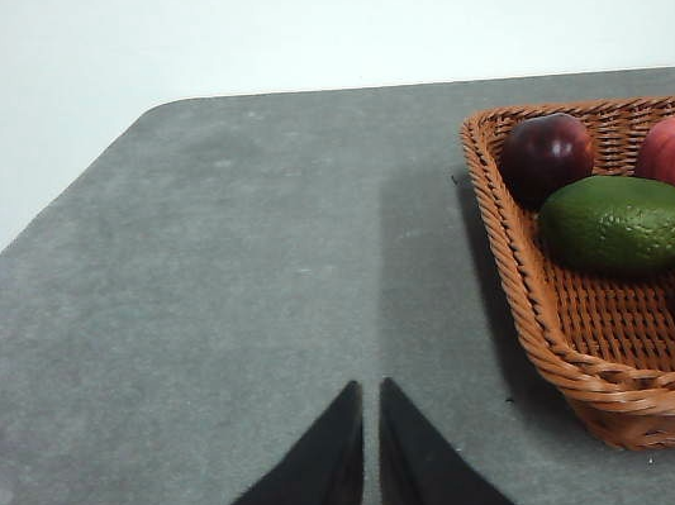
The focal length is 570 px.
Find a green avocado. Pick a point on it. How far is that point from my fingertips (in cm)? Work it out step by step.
Where the fingertips would meet: at (376, 397), depth ≈ 12.3 cm
Green avocado: at (608, 225), depth ≈ 29.6 cm
Forward = object depth - fingertip depth = 29.6 - 12.3 = 17.3 cm
Right of the fingertips ≈ 12.0 cm
Down from the fingertips ≈ -4.7 cm
Distance = √(forward² + right² + down²) = √(17.3² + 12.0² + (-4.7)²) = 21.6 cm
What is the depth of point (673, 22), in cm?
67.4
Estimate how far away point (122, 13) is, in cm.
66.4
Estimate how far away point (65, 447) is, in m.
0.263
